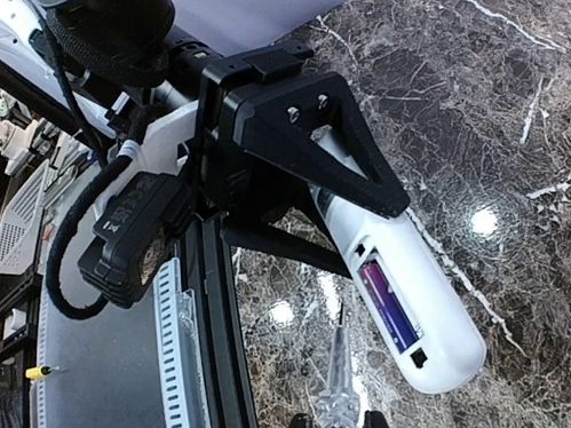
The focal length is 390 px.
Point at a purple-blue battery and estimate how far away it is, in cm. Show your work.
Position in the image: (397, 323)
Edges: (365, 264), (409, 346)
Span in pixels = √((409 − 365)² + (346 − 264)²) = 93 px
True span ≈ 4.3 cm
Depth = focal length × true span / span in pixels = 390 × 4.3 / 93 = 18.0 cm
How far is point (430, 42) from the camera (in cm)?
42.1
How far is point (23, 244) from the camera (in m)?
0.761
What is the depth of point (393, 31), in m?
0.457
